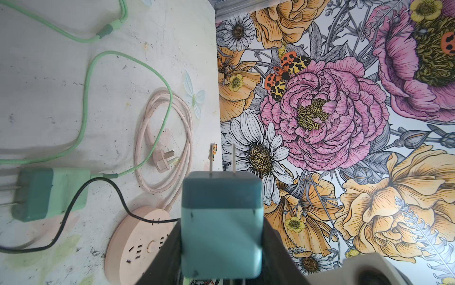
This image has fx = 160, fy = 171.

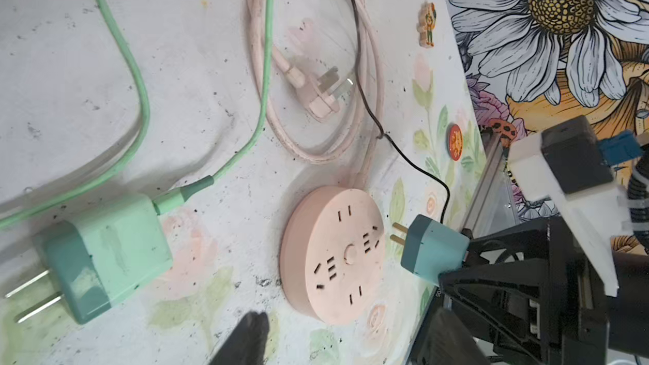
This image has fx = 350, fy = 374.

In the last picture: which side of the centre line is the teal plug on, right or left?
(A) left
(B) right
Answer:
B
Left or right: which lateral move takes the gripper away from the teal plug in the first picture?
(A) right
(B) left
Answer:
A
